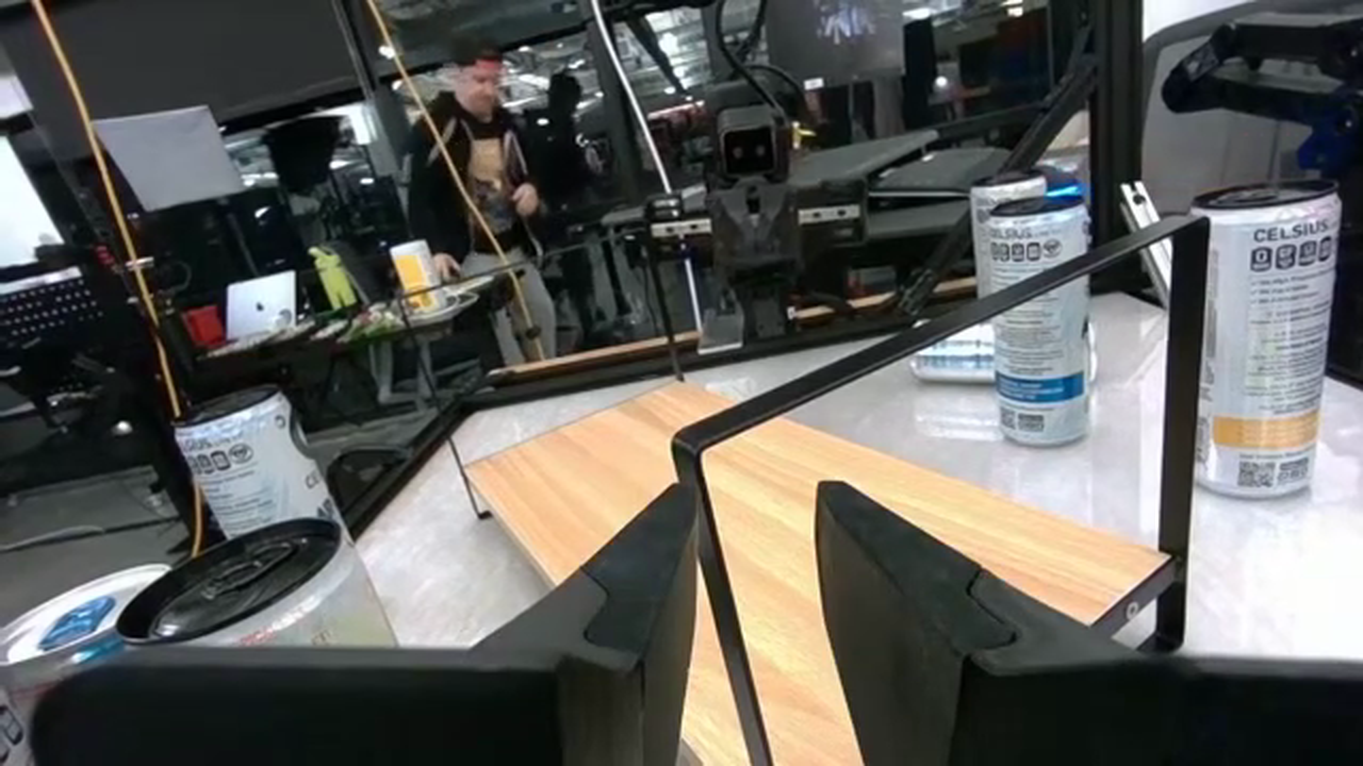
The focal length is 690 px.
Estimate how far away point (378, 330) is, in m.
2.144
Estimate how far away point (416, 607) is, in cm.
43.1
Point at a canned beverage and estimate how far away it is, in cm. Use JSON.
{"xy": [258, 477], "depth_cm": 36.5}
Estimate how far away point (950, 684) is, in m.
0.060
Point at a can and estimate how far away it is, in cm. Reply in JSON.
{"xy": [1274, 222], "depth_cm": 30.9}
